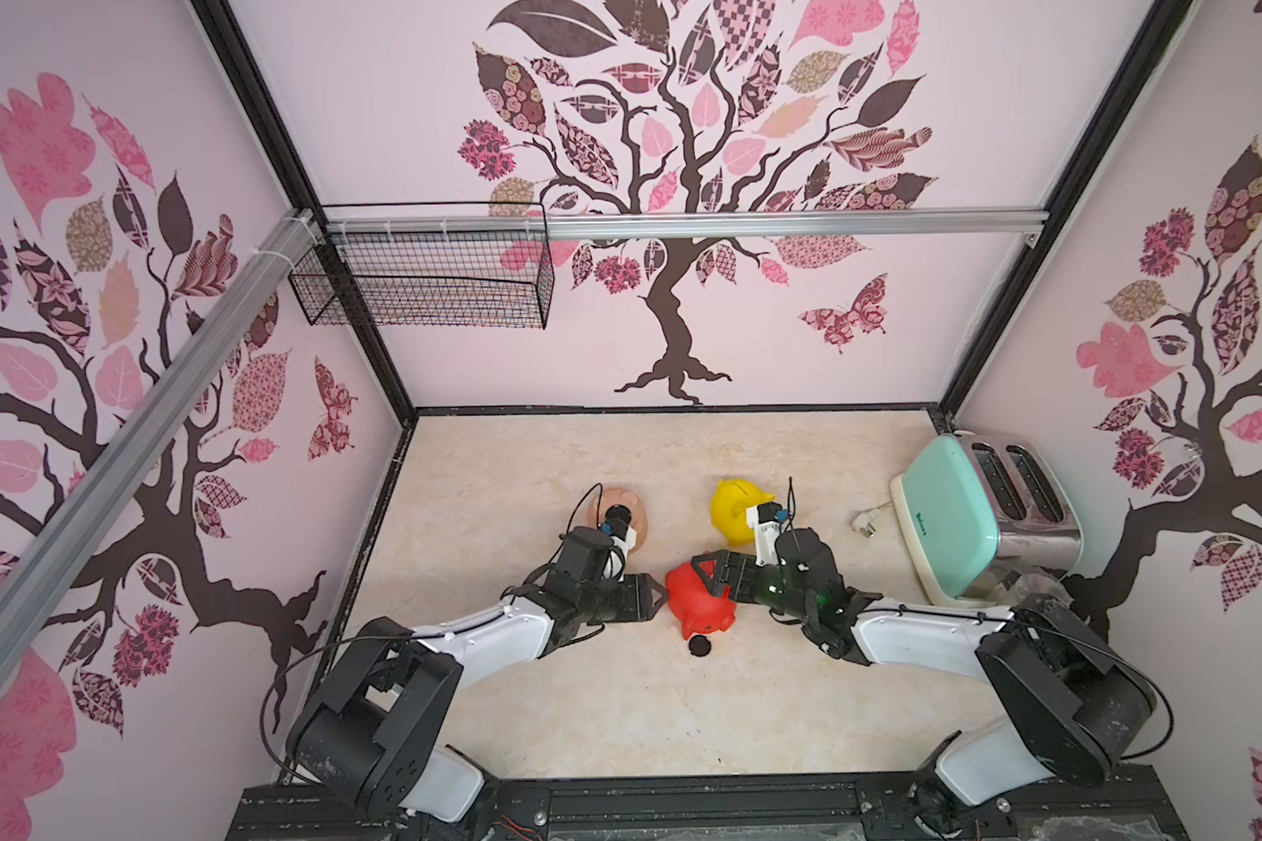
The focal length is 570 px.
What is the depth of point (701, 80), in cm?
80.5
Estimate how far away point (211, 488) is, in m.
0.731
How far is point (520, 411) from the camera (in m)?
1.237
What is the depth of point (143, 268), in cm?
63.2
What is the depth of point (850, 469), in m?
1.140
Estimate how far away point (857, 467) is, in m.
1.142
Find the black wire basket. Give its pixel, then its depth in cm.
(506, 283), 83.2 cm
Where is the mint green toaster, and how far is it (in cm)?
(979, 514), 84.8 cm
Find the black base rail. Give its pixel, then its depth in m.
(869, 816), 0.744 m
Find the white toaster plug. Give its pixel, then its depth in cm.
(864, 522), 102.9 cm
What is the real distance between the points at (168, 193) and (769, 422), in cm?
99.9
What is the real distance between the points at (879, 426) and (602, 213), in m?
0.717
